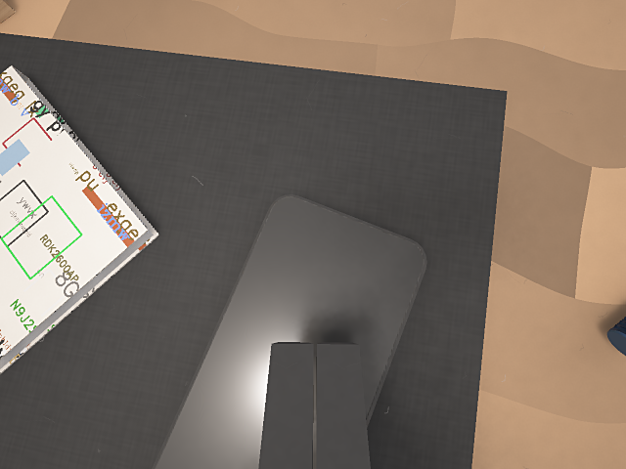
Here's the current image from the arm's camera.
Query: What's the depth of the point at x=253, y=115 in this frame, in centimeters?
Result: 19.3
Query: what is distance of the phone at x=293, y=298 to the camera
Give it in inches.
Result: 6.5
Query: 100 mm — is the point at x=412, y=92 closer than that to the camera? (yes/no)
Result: no
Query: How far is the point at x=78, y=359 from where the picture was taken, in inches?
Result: 6.9
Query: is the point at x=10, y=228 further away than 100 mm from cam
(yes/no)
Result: yes
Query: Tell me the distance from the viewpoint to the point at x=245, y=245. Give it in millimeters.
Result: 180
